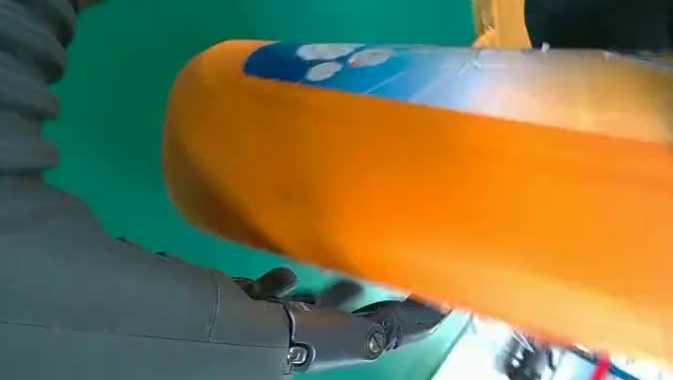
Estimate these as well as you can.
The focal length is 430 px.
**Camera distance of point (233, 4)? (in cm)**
25.0

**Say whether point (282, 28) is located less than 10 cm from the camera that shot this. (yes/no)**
no

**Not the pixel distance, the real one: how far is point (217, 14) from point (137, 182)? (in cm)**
10.5

